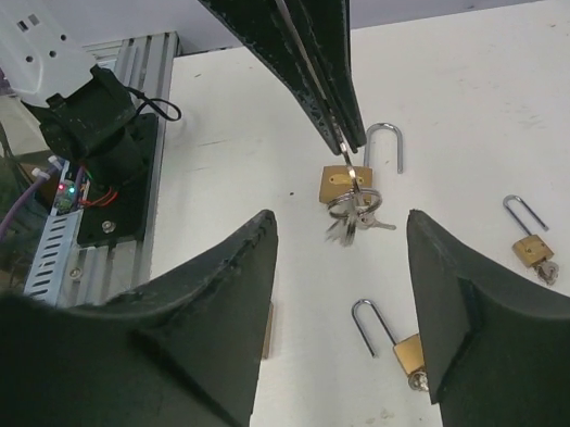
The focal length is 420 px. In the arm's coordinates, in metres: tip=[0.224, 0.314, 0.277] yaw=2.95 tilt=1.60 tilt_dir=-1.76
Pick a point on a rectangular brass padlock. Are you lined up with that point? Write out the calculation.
Rectangular brass padlock: pixel (337, 185)
Spot straight below the gripper: (360, 397)
Error right in the image ≈ -0.022 m
Error up in the image ≈ 0.210 m
Image right, in the arm's axes = (cos(yaw), sin(yaw)) = (cos(2.95), sin(2.95)) = (-0.982, 0.190)
Image up, in the arm's axes = (-sin(yaw), cos(yaw)) = (-0.190, -0.982)
Move = error right * image right + error up * image up = -0.022 * (-0.982, 0.190) + 0.210 * (-0.190, -0.982) = (-0.018, -0.210) m
Target = tip + move = (0.224, 0.314) + (-0.018, -0.210) = (0.206, 0.104) m
Distance to move = sqrt((-0.018)^2 + (-0.210)^2) = 0.211 m
Lined up (within 0.02 m)? 0.211 >= 0.02, so no
